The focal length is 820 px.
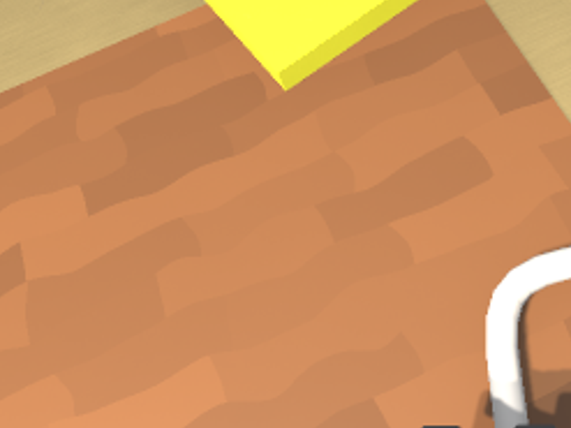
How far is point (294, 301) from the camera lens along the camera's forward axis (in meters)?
0.17

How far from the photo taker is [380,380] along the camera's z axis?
161 mm

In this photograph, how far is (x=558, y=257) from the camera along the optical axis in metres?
0.15

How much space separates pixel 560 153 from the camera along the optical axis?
0.563 feet

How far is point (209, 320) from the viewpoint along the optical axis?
6.99 inches

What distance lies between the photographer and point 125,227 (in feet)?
0.64

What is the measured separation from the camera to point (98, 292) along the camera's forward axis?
189 millimetres

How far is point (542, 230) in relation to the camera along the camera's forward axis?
0.17 meters

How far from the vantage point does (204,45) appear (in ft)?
0.71
